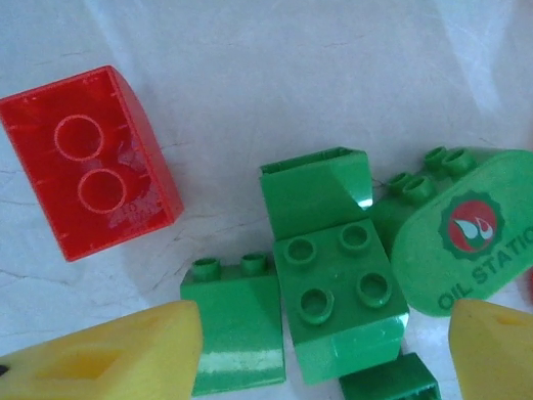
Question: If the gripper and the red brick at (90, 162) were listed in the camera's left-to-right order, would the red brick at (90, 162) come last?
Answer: no

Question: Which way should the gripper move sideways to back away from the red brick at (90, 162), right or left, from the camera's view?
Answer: right

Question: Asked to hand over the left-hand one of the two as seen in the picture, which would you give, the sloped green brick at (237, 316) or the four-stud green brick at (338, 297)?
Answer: the sloped green brick

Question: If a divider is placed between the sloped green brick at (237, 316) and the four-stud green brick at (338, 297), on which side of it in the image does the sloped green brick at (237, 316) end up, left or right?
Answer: left

